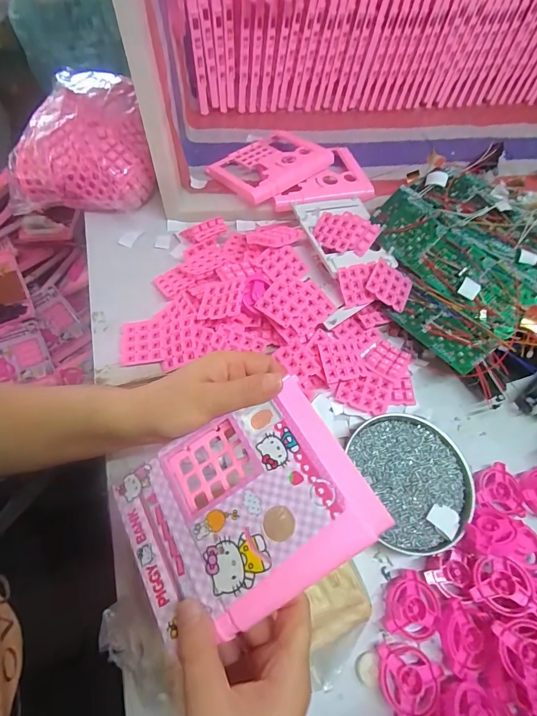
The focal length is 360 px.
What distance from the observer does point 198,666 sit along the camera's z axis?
0.20 meters

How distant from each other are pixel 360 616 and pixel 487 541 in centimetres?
14.5

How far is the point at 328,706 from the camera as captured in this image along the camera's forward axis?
0.30m

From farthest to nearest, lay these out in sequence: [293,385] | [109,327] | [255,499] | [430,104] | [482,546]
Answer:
[430,104], [109,327], [482,546], [293,385], [255,499]

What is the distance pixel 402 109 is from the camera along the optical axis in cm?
70.0

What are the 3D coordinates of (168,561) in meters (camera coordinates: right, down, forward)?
(-0.067, 0.137, 0.240)

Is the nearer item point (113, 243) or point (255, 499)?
point (255, 499)

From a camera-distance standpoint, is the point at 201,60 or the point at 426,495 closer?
the point at 426,495

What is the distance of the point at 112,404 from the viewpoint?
27.5 centimetres

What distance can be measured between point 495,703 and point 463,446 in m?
0.22

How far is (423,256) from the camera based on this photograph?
1.557ft

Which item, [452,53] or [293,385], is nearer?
[293,385]

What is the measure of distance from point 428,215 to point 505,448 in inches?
12.17

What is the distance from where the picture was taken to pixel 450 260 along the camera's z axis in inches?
18.07

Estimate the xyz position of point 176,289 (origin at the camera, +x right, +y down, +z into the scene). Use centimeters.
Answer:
(-12.0, -9.0, 46.6)

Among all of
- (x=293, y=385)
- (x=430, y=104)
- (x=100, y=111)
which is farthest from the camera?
(x=430, y=104)

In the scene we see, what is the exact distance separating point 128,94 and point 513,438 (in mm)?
715

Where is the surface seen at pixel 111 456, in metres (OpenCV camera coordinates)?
(-0.167, 0.106, 0.381)

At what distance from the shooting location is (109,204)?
0.53m

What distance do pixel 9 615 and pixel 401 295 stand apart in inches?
19.05

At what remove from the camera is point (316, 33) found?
23.56 inches

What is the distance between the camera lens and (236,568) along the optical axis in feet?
0.75

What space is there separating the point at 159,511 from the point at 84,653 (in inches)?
11.70
